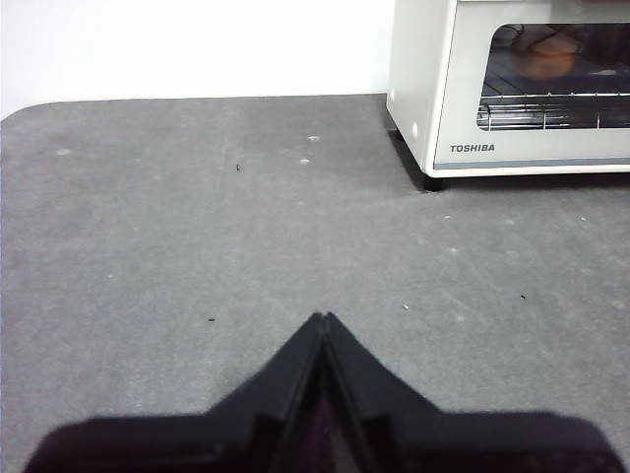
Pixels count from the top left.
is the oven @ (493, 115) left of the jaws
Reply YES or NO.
NO
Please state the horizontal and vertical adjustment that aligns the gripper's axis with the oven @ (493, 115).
right 0.150 metres, then up 0.033 metres
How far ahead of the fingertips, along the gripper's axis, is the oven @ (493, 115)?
~0.304 metres
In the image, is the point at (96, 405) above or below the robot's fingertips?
below
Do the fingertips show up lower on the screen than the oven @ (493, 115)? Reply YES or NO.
YES
